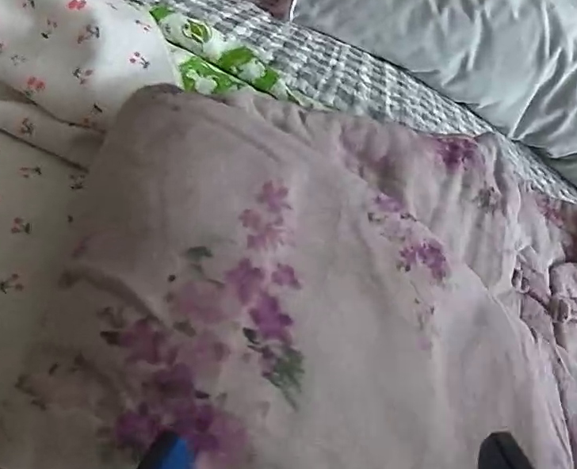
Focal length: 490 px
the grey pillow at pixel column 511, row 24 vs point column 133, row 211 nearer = point column 133, row 211
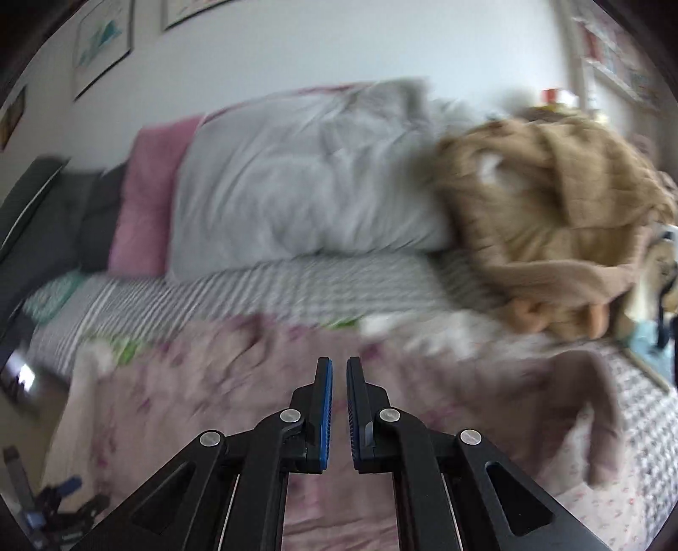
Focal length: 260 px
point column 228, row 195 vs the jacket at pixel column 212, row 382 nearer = jacket at pixel column 212, row 382
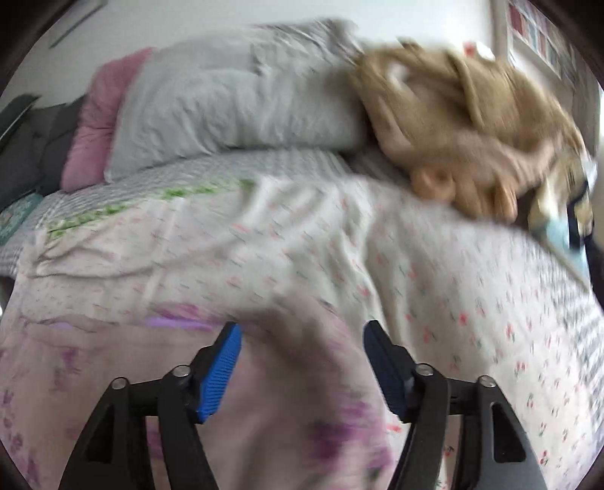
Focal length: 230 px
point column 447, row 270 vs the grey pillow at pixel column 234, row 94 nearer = point column 447, row 270
